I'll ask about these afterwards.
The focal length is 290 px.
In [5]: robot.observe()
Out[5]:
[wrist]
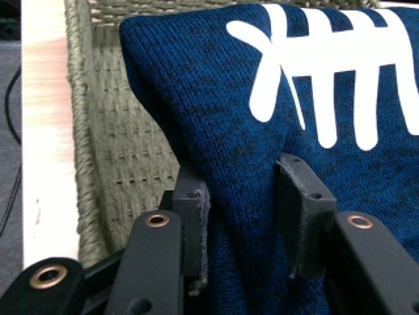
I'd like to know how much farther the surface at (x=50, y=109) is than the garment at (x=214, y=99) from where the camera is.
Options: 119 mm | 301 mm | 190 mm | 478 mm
190 mm
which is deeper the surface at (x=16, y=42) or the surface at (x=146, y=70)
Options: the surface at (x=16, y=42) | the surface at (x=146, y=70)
the surface at (x=16, y=42)
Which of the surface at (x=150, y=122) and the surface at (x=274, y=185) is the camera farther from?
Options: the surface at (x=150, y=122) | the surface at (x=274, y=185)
the surface at (x=150, y=122)
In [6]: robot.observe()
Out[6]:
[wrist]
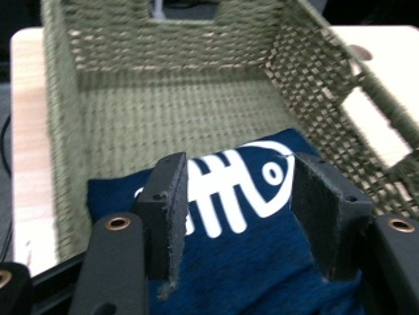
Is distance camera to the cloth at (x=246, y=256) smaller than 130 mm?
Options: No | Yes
No
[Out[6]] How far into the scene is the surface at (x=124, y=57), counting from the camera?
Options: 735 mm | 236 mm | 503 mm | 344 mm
344 mm
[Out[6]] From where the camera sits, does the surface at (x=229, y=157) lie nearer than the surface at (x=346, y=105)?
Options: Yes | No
Yes
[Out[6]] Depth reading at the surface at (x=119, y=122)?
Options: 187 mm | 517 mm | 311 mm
311 mm
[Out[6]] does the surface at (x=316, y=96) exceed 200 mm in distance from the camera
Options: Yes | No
Yes
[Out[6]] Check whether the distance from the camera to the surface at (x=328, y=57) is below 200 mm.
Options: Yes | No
No
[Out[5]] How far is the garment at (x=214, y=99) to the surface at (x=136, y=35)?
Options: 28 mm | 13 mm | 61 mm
28 mm
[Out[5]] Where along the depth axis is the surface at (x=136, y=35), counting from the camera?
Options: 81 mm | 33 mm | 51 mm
81 mm
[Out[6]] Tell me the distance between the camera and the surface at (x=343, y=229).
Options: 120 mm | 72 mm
72 mm
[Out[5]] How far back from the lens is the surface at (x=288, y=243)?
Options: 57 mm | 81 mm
81 mm
